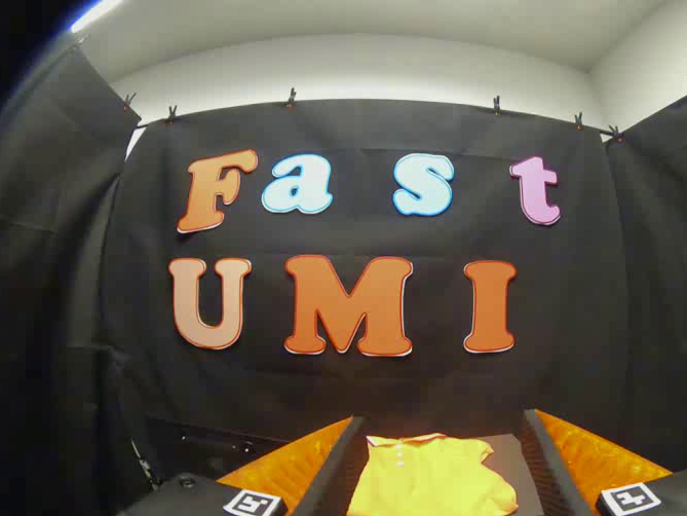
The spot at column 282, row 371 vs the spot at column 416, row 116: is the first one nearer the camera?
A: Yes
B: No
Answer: A
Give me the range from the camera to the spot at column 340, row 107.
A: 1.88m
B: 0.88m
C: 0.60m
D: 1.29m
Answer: D
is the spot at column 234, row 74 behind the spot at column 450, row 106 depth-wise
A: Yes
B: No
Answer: A
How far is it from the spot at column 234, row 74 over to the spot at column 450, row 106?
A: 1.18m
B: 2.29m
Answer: A
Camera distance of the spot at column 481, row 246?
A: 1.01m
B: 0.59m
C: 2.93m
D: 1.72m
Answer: A
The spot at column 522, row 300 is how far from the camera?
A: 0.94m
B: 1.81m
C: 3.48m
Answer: A
